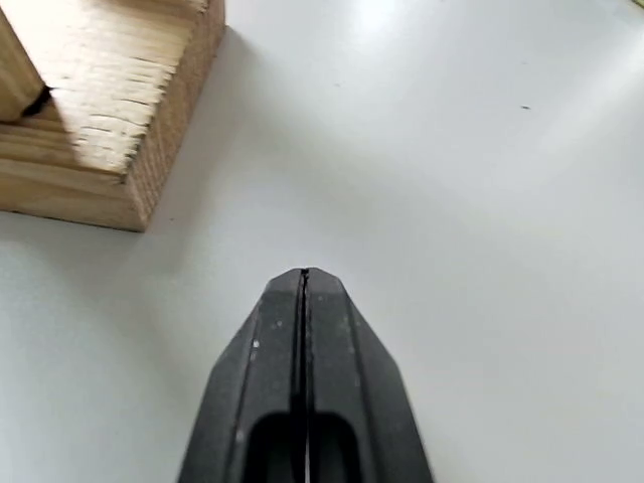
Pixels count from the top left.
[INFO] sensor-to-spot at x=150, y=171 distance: 11 centimetres.
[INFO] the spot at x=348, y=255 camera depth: 11 centimetres.
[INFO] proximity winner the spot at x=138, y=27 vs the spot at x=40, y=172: The spot at x=40, y=172.
